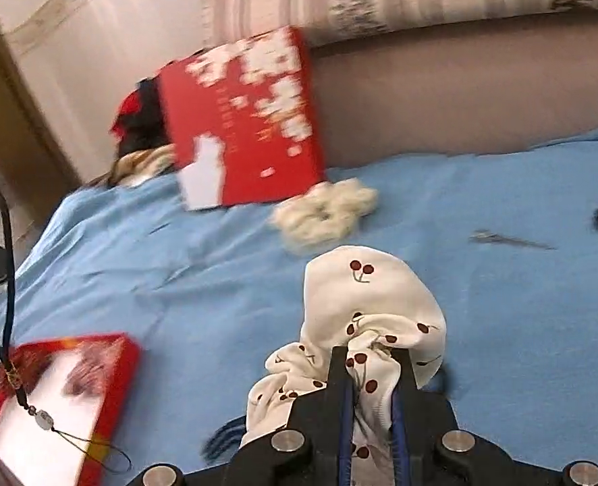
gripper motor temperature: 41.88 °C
How far back from the lens is the metal hair clip @ <505, 240> in centimeters? Just the number.
Answer:
37.1
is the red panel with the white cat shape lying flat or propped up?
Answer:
propped up
Taking depth into account, what's the distance between the white cherry-print scrunchie @ <372, 306> and the metal hair clip @ <505, 240> in centimeters? Just the number.
Answer:
30.5
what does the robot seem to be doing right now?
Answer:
picking up a hair scrunchie
Check whether the white cherry-print scrunchie @ <372, 306> lies at a greater depth than the red box lid @ <243, 123>. (yes/no)
Answer:
no
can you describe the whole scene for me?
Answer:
a gripper is holding a patterned fabric scrunchie above a blue sheet. a fluffy cream scrunchie, a slim metallic clip-like item and a red panel with white flowers are further back, and part of a red-edged box is at the lower left. a padded beige surface and a pale wall are behind it all.
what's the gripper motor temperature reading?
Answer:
the gripper motor is at 41.88 °c.
